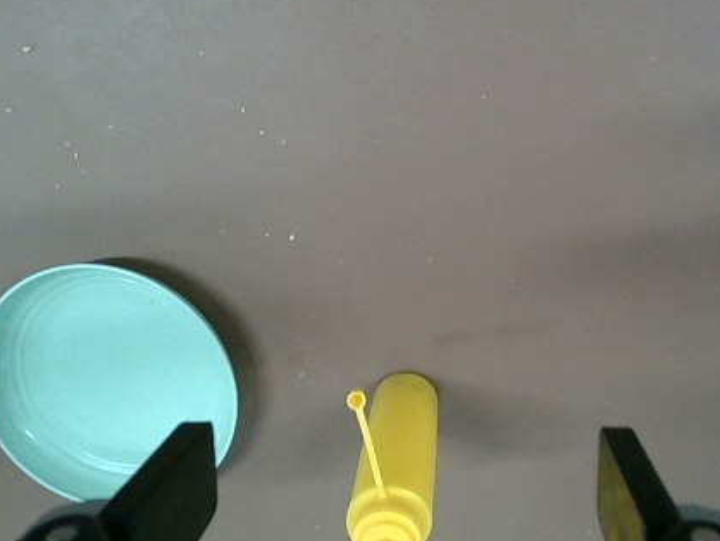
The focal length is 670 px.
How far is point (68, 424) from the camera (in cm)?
51.7
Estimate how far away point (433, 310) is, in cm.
48.4
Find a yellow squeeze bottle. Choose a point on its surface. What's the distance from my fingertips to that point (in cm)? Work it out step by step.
Where the fingertips would meet: pixel (413, 440), depth ≈ 16.4 cm
Yellow squeeze bottle: pixel (390, 517), depth ≈ 35.6 cm
Ahead = object depth - fingertip depth = 35.6 - 16.4 = 19.2 cm
Right of the fingertips ≈ -2.5 cm
Down from the fingertips ≈ 11.2 cm
Straight-line distance = sqrt(ahead^2 + right^2 + down^2) = sqrt(19.2^2 + (-2.5)^2 + 11.2^2) = 22.4 cm
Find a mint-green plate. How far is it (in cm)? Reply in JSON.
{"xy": [95, 359], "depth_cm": 50.3}
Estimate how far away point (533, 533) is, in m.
0.522
